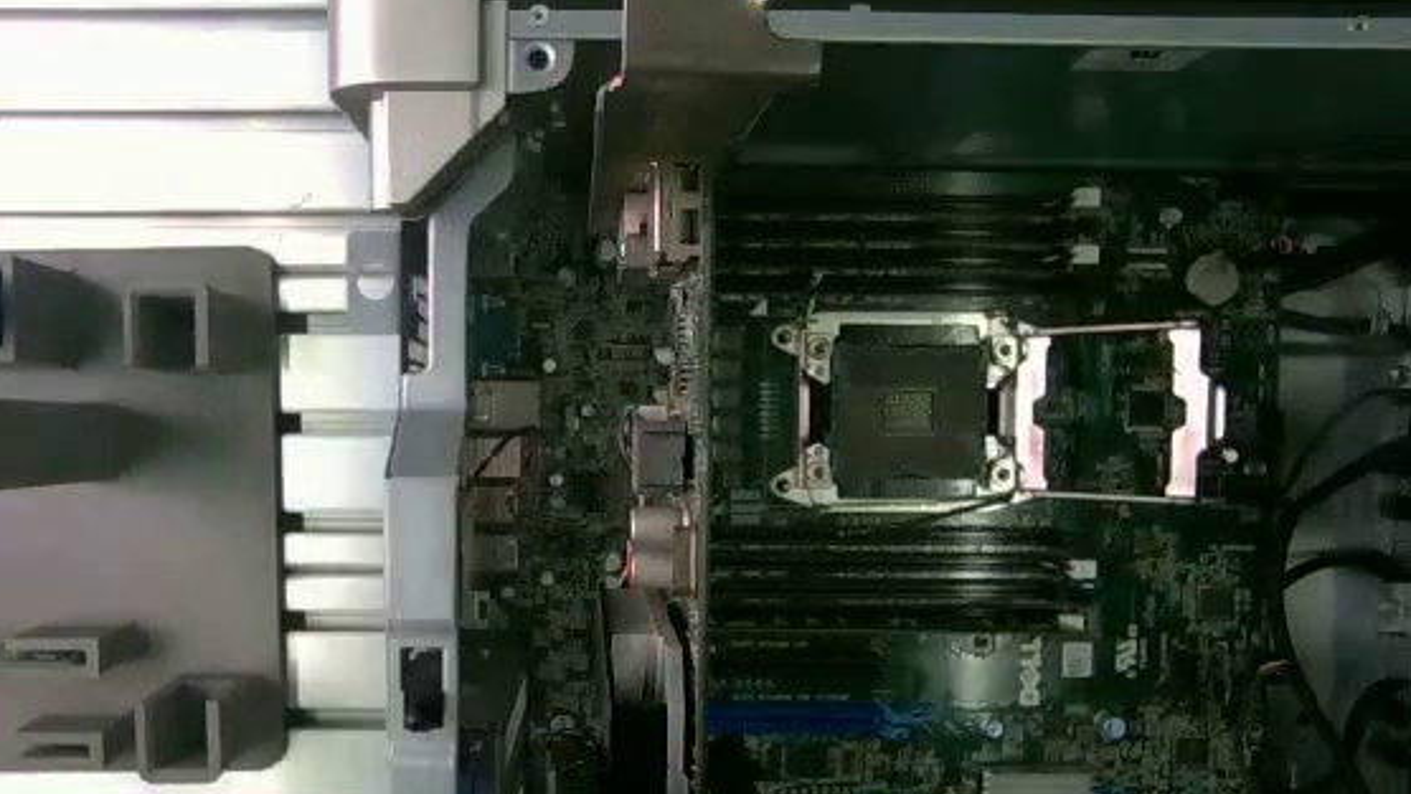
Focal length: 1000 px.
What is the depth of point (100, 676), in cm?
39.6
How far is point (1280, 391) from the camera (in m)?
0.382
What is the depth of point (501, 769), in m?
0.278
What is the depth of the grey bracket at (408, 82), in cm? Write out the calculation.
Real span ≈ 4.0 cm
Opposite edges: (331, 82), (503, 82)
Span in pixels = 503 − 331 = 172 px
Depth = focal length × real span / span in pixels = 1000 × 4.0 / 172 = 23.3 cm
